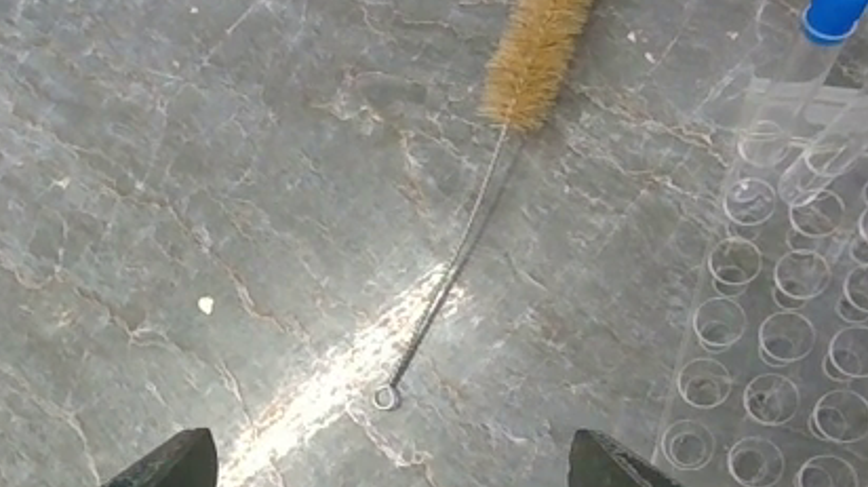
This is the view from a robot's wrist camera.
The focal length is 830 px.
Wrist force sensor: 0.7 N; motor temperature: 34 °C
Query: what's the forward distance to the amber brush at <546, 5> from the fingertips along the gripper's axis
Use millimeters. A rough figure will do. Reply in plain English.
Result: That'd be 202 mm.
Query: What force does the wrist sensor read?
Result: 0.7 N
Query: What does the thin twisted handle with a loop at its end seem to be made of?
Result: It seems to be made of metal wire.
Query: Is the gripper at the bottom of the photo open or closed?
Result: The gripper is open.
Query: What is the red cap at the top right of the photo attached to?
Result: The cap is blue, not red; it's on a clear tube.
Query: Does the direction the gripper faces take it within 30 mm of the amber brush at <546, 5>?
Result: No
